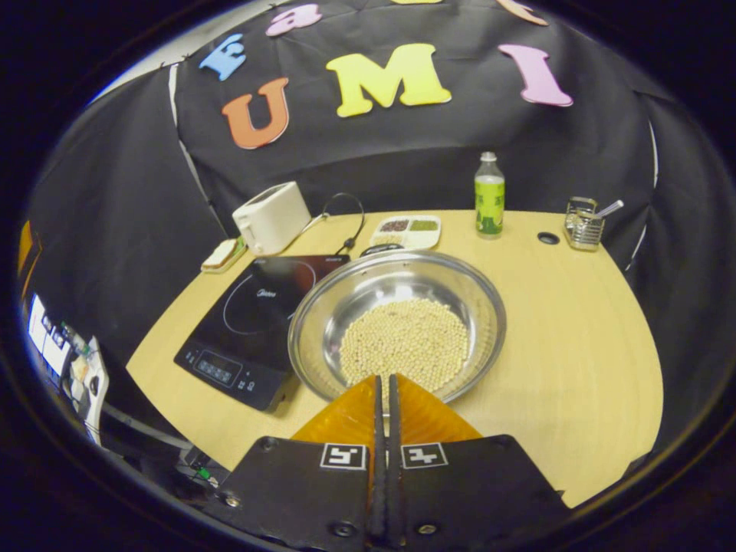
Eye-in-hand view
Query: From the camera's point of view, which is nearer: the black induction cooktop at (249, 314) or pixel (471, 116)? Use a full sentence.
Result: Checking the black induction cooktop at (249, 314) against pixel (471, 116), the one with less depth is the black induction cooktop at (249, 314).
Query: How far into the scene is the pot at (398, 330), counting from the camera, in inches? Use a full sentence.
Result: The depth of the pot at (398, 330) is 13.3in.
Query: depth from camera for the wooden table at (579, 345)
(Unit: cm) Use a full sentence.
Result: Measured from the camera, the wooden table at (579, 345) is 24.1cm away.
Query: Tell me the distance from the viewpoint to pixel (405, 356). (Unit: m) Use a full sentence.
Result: Pixel (405, 356) has a depth from the camera of 0.302m.
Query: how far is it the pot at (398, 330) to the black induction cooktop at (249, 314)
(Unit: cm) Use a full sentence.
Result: The pot at (398, 330) and the black induction cooktop at (249, 314) sit about 25.2cm from each other.
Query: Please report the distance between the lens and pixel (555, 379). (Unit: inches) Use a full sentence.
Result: The camera is separated from pixel (555, 379) by 8.6in.
